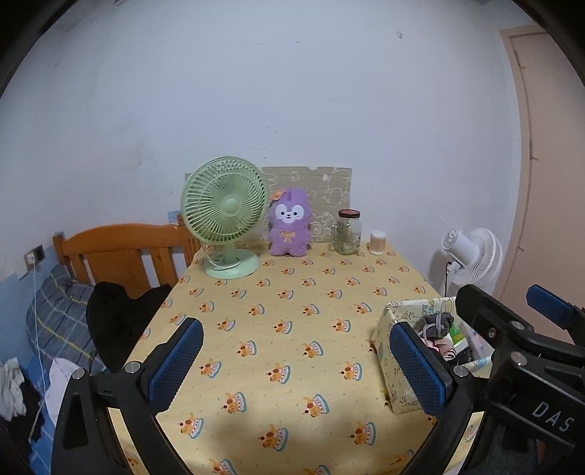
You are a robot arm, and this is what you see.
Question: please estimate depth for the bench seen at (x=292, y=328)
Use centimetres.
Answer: The depth is 42.5 centimetres.

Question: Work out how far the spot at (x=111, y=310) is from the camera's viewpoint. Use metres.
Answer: Estimated at 0.622 metres.

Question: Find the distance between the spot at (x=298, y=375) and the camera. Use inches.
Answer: I'd estimate 12.7 inches.

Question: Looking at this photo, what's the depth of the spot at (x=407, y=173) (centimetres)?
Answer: 74.5 centimetres.

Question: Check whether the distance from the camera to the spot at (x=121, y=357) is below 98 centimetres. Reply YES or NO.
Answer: YES

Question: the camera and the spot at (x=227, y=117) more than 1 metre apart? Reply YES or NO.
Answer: NO

